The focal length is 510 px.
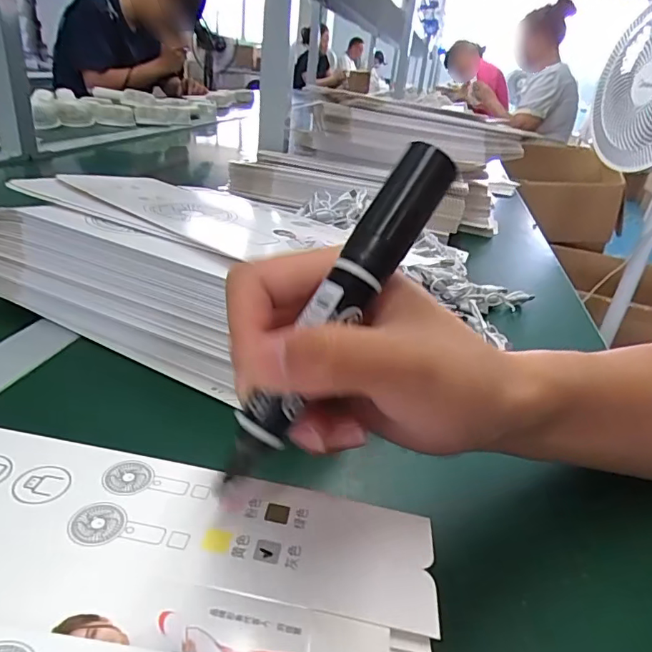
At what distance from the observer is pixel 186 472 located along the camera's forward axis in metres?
0.185

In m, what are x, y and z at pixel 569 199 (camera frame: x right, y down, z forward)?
(0.826, -0.428, 1.742)

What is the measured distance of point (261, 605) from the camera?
14.6cm

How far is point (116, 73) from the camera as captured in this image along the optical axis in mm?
1626

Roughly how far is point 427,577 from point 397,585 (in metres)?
0.011

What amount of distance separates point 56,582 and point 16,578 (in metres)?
0.011

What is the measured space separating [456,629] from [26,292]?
33.9 cm

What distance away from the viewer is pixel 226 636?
0.136 m

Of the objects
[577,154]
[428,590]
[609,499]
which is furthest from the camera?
[577,154]

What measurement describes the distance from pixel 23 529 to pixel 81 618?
3.7 centimetres

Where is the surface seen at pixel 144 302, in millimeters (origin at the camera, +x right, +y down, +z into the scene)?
(-115, -15, 325)

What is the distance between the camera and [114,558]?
15.1cm

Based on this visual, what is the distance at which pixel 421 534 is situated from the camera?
0.589ft

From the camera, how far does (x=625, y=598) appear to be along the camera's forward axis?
0.225m

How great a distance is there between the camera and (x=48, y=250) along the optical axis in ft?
1.133

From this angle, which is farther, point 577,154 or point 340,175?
point 577,154

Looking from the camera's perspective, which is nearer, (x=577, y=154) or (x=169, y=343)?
(x=169, y=343)

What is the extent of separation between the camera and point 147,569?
0.150 meters

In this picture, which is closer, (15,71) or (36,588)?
(36,588)

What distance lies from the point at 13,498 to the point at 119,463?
0.108 feet

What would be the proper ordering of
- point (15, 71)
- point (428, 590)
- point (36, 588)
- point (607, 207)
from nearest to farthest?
point (36, 588) → point (428, 590) → point (15, 71) → point (607, 207)

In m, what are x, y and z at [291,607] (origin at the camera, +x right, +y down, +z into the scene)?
(-0.010, 0.080, 0.147)

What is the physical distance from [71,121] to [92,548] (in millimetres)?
1197
